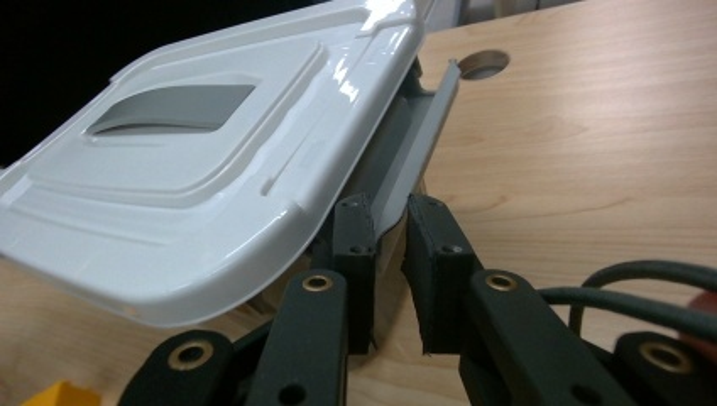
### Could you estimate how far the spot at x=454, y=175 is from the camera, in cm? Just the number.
26.4

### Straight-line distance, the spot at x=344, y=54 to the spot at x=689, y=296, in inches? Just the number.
7.5

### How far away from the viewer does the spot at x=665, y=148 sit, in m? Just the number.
0.216

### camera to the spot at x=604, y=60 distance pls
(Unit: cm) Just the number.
28.5

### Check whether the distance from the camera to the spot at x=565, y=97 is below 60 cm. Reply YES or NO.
YES

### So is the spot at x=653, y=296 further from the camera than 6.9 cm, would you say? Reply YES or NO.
YES

